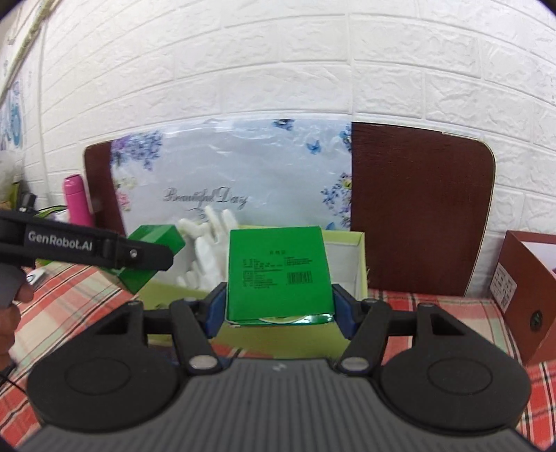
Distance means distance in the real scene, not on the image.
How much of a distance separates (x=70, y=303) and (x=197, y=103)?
0.419 metres

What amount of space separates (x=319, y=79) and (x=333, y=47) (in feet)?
0.174

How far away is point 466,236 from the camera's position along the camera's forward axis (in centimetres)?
29.9

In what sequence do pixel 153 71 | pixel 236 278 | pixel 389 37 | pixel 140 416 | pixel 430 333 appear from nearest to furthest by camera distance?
pixel 140 416
pixel 430 333
pixel 236 278
pixel 389 37
pixel 153 71

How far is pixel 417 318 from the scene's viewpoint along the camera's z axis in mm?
76

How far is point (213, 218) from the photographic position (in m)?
0.384

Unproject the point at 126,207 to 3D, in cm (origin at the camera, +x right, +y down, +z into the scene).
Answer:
(-33.4, -4.1, 49.1)

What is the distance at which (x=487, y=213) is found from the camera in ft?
0.910

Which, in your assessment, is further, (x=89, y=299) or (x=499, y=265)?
(x=89, y=299)

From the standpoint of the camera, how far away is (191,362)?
0.056m

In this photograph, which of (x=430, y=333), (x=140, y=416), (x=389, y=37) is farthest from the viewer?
(x=389, y=37)

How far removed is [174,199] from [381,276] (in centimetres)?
37.3

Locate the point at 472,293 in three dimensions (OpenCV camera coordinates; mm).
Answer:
(320, 111, 330)

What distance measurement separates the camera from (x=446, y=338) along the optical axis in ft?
0.192

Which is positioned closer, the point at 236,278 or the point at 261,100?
the point at 236,278

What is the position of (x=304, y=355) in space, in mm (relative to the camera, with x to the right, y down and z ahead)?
(27, 138, 251)

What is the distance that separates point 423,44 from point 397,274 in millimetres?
340

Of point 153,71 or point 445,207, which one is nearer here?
point 445,207

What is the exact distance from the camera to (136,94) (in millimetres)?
412

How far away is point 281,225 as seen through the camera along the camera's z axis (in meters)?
0.388

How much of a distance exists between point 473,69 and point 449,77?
0.147 feet

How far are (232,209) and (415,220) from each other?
276mm

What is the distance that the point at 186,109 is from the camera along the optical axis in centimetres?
39.4
